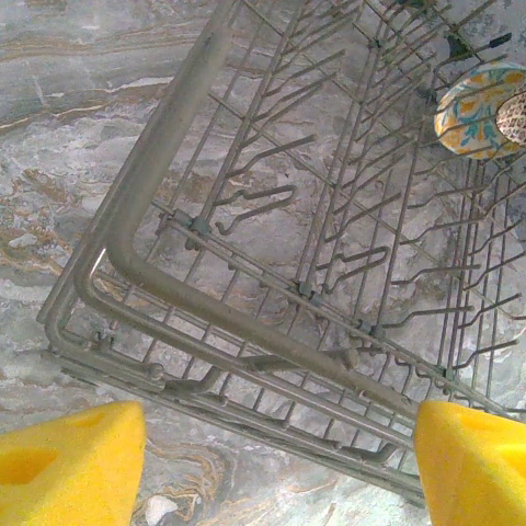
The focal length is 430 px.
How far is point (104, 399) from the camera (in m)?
0.29
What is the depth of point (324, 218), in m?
0.43
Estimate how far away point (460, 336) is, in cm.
50.0
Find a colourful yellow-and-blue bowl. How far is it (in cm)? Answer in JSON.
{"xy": [477, 107], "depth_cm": 46.6}
